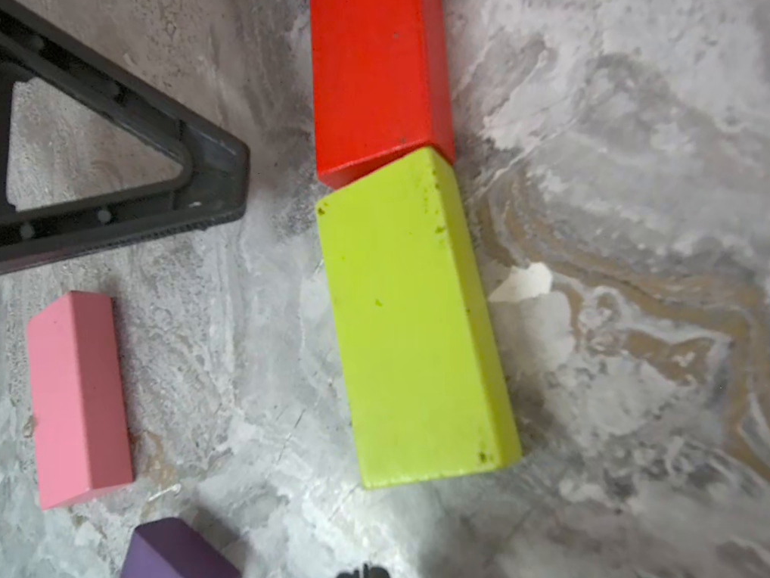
From the camera, how far is the pink block? No need to be exact. -> The depth is 154 mm.
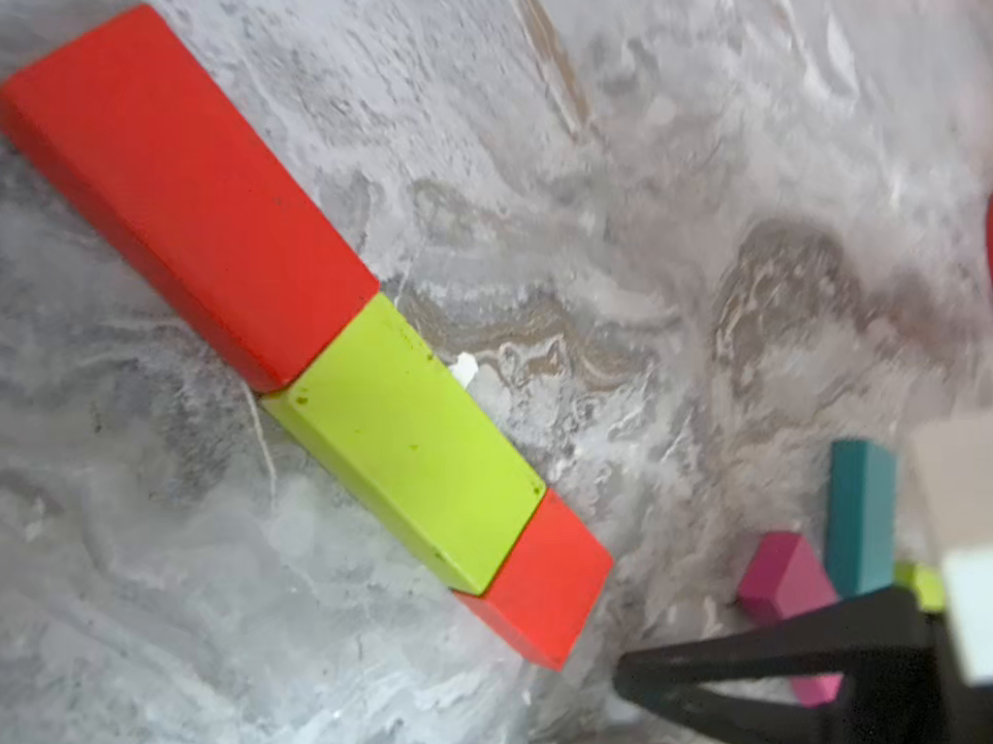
From the camera, how far is the teal brick? No need to be exact. -> The depth is 273 mm.
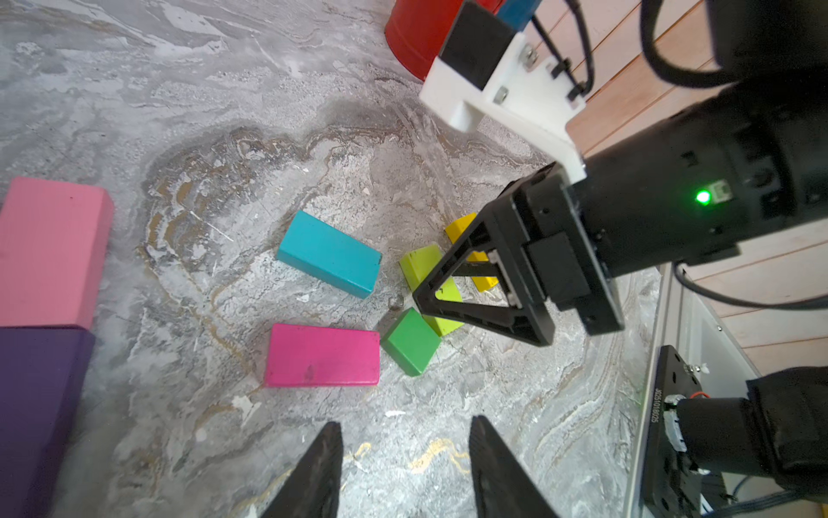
From the camera, how far is the green cube at x=409, y=342? No need to be exact. -> The depth is 182 mm.
